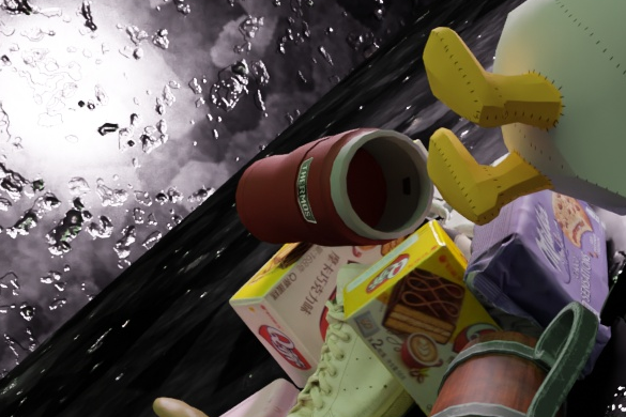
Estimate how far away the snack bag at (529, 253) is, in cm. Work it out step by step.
Edges: (537, 192), (537, 335)
Physical span across the line of sight ≈ 9.7 cm
Apparent span = 335 - 192 = 143 px
Focal length ≈ 980 px
Distance from the camera = focal length * physical span / apparent span = 980 * 9.7 / 143 = 66.5 cm
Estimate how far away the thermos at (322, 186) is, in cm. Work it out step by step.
Edges: (236, 194), (434, 186)
Physical span across the line of sight ≈ 15.6 cm
Apparent span = sqrt((434 - 236)^2 + (194 - 186)^2) = 198 px
Distance from the camera = focal length * physical span / apparent span = 980 * 15.6 / 198 = 77.2 cm
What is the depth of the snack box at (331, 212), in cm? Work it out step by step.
Edges: (406, 135), (256, 337)
Physical span across the line of sight ≈ 23.0 cm
Apparent span = sqrt((406 - 256)^2 + (337 - 135)^2) = 252 px
Distance from the camera = focal length * physical span / apparent span = 980 * 23.0 / 252 = 89.4 cm
